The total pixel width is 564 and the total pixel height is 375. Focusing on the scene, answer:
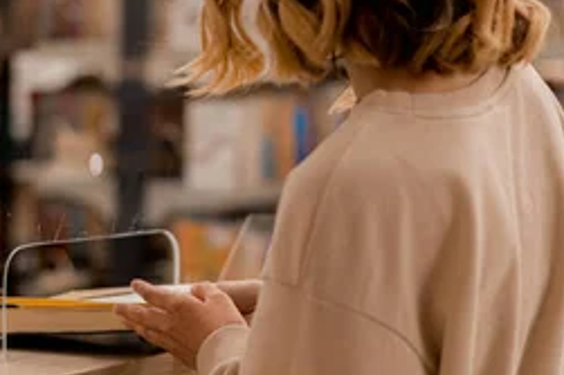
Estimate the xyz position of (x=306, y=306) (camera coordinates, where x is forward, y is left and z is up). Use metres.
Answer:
(1.21, -0.02, -0.09)

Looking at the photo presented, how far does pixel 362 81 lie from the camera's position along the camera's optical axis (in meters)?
1.32

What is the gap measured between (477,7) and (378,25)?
0.08 metres

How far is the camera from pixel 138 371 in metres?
1.62

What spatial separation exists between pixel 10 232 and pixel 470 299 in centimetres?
70

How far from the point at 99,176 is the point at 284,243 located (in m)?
1.39

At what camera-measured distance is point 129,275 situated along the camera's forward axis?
195 centimetres

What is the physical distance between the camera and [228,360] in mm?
1386

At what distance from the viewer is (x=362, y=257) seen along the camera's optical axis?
120 centimetres

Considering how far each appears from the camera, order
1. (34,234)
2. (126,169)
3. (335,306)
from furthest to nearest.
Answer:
1. (126,169)
2. (34,234)
3. (335,306)

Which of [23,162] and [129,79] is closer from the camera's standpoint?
[23,162]

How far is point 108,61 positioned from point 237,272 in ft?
8.04

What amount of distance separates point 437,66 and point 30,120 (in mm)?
1854

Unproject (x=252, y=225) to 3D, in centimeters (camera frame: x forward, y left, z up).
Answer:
(204, 4, -5)

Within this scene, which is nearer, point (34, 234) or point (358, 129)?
point (358, 129)

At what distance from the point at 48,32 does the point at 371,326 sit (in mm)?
2537

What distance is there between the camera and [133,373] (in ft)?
5.30

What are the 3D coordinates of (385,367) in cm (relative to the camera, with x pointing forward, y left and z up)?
(121, -8, -14)

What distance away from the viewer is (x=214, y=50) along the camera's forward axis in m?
1.40

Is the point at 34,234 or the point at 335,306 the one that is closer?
the point at 335,306

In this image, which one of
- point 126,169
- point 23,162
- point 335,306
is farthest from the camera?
point 126,169

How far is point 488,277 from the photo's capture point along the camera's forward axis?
1.28m

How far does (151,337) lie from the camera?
5.02ft
